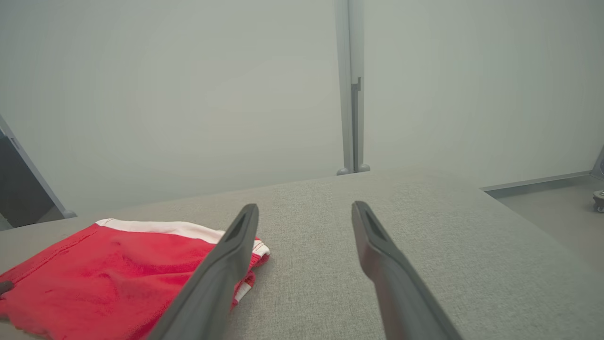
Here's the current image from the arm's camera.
Which one is more distant from the lens: the garment at (108, 268) or the vertical post at (356, 93)?
=> The vertical post.
Which one is more distant from the lens: point (288, 264) or point (505, 113)?
=> Point (505, 113).
Which one is more distant from the lens: point (411, 188) or point (451, 27)?
=> Point (451, 27).
Which one is more distant from the lens: point (247, 64) or point (272, 145)?
=> Point (272, 145).
How far does the camera sit from point (113, 50)?
=> 537 millimeters.
What's the distance between point (113, 50) and the vertical post at (356, 93)?
=> 613 millimeters.
Estimate, in the real 3D scene, the distance from the garment at (108, 268) to point (272, 145).
=> 479 millimeters.
